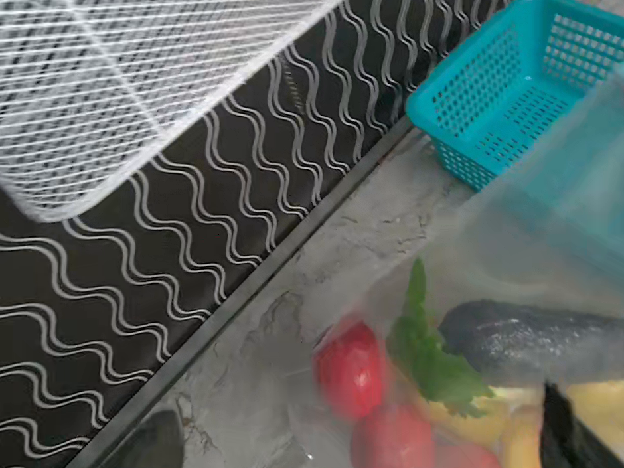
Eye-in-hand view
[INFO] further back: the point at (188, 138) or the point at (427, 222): The point at (427, 222).
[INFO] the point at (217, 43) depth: 228 millimeters.
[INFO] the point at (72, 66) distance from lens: 191 millimeters.
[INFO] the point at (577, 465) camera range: 79 millimeters.
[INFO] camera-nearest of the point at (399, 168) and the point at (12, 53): The point at (12, 53).
